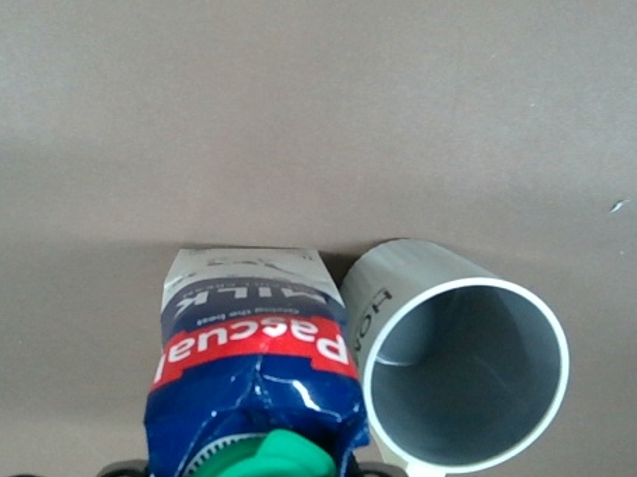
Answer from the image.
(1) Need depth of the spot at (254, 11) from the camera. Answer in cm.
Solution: Looks like 26.5 centimeters.
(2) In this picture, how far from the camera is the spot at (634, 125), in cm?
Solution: Somewhere near 29.7 centimeters.
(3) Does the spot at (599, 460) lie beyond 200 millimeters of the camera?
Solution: yes
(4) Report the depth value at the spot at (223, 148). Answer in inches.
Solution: About 10.8 inches from the camera.
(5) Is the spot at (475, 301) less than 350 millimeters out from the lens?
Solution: yes
